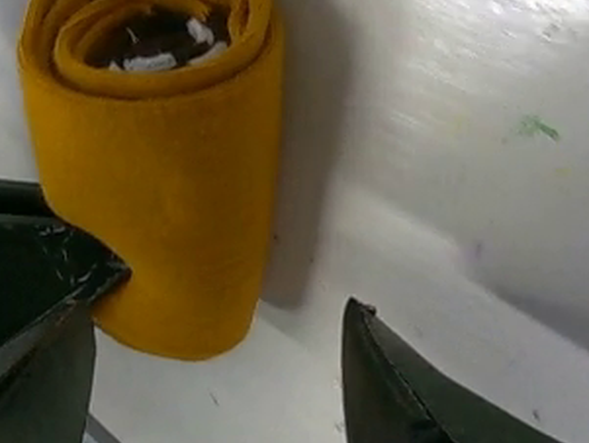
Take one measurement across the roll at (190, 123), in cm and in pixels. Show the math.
Real span ≈ 5.3 cm
Endpoints: (30, 123), (280, 123)
Span in pixels = 280 − 30 = 250 px
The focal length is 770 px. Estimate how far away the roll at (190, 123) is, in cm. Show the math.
Distance from the camera = focal length × real span ÷ span in pixels = 770 × 5.3 ÷ 250 = 16.3 cm
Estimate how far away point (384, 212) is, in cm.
16.9
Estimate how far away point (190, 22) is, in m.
0.16
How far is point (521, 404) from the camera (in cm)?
16.4
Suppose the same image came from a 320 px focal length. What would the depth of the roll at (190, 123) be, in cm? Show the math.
Distance from the camera = focal length × real span ÷ span in pixels = 320 × 5.3 ÷ 250 = 6.8 cm
